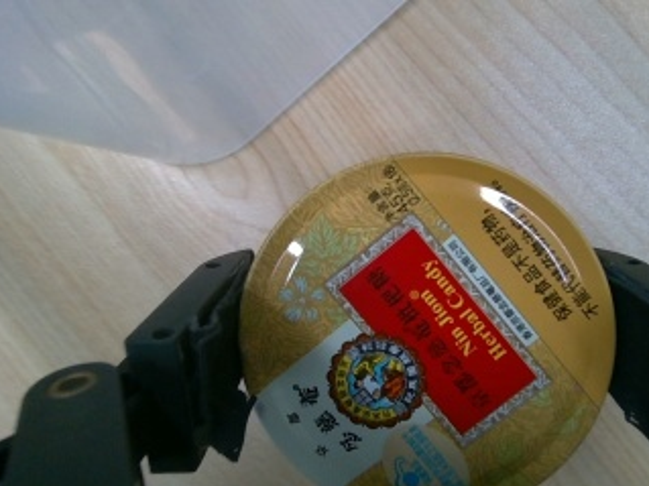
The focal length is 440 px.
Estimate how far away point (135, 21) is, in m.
0.117
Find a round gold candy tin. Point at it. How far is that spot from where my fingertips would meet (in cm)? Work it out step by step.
Where the fingertips would meet: at (412, 278), depth ≈ 11.2 cm
Round gold candy tin: at (428, 328), depth ≈ 7.1 cm
Forward = object depth - fingertip depth = 7.1 - 11.2 = -4.1 cm
Right of the fingertips ≈ -0.1 cm
Down from the fingertips ≈ 0.5 cm
Straight-line distance = √(forward² + right² + down²) = √((-4.1)² + (-0.1)² + 0.5²) = 4.1 cm
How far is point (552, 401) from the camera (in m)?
0.071
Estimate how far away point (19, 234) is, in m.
0.121
